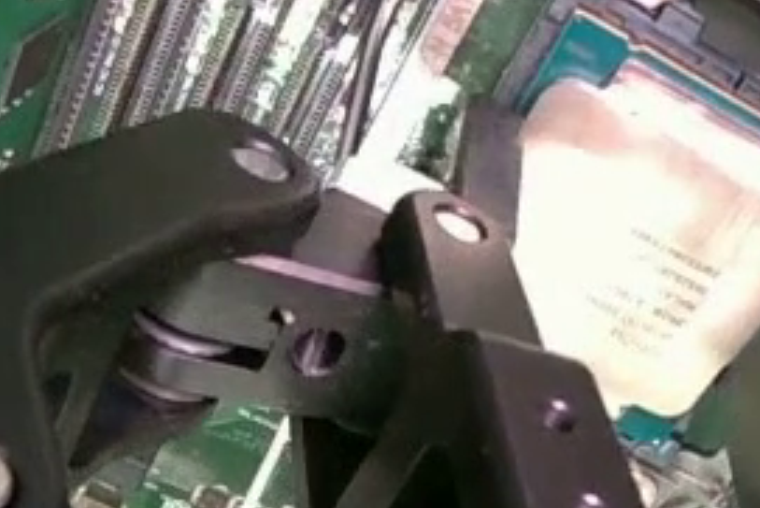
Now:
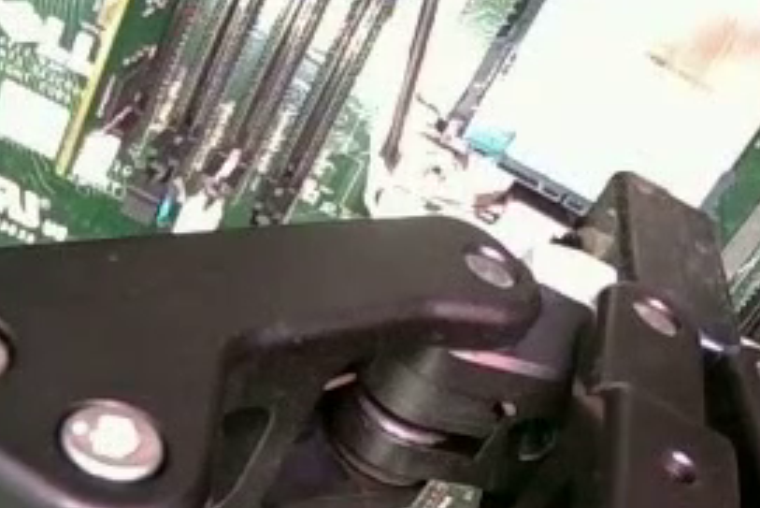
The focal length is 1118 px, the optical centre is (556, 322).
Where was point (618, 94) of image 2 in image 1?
[591, 273]
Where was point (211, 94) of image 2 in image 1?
hidden
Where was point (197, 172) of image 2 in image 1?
hidden
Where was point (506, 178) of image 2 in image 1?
hidden
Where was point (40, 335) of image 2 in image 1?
on the gripper
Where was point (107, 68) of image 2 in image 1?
out of view
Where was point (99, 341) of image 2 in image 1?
on the gripper
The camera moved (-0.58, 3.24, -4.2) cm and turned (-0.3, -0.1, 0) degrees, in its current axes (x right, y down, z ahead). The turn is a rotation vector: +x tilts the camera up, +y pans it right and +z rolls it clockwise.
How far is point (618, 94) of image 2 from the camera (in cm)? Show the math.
Match in image 1: (591, 273)
Lens distortion: small
Without the rotation = (591, 273) rotated by (0.3, 0.1, 0) degrees = (593, 267)
Parallax in y = 267 - 94 = 173 px
Pixels from centre = 267 - 322 = -55 px
Depth = (focal length * move down - pixels from centre * move ahead) / parallax = (1118 * 3.24 - (-55) * (-4.2)) / 173 = (3622.32 - 231) / 173 = 3391.32 / 173 = 19.6 cm
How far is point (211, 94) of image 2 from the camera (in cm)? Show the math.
Match in image 1: hidden, so can't triangulate
Estimated depth ~ 20.2 cm
